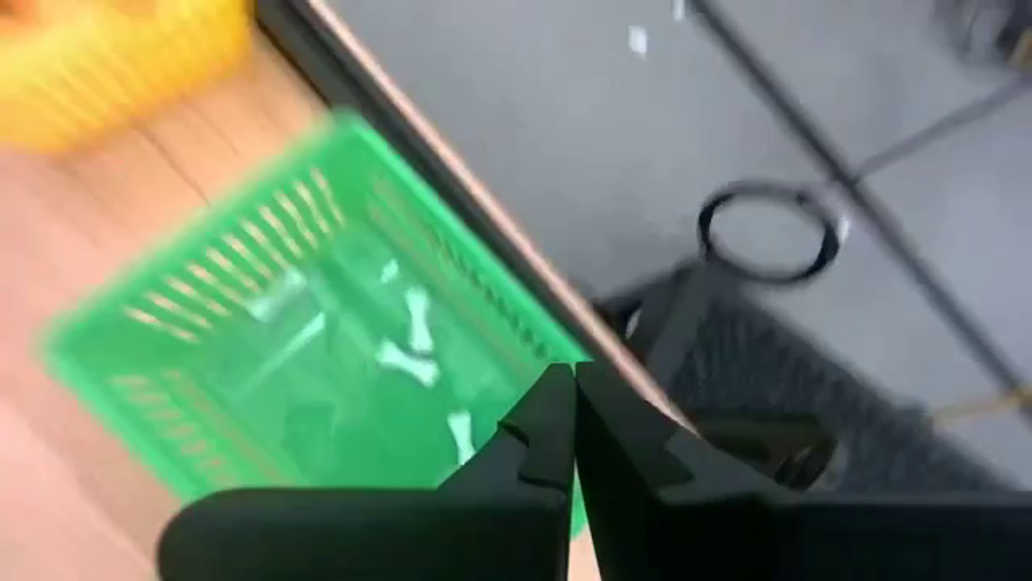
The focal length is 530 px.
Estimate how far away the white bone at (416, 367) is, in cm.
22.5
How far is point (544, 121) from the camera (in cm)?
114.7
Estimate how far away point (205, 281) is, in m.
0.181
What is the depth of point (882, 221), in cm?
133.2
